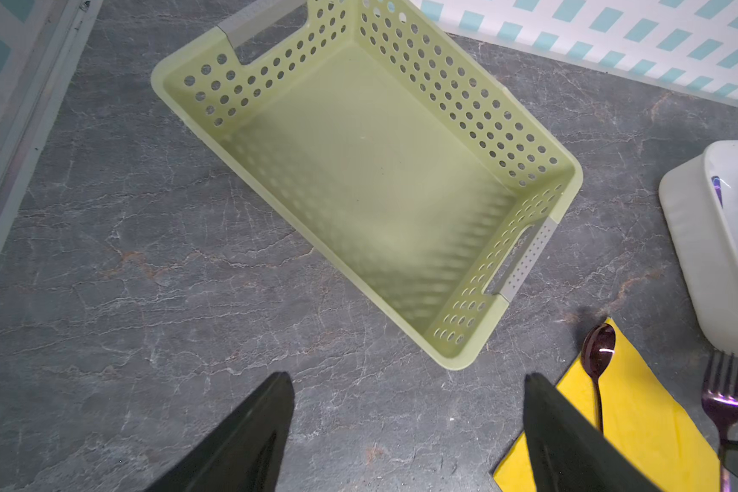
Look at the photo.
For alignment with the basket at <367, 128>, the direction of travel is left.
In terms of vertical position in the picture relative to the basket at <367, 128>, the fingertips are further down.
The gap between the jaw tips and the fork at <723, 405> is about 30.3 cm.
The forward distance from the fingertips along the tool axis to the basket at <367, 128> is 26.5 cm.
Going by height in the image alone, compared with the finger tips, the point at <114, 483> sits lower.
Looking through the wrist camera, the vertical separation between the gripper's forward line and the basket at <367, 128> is 3.8 cm up.
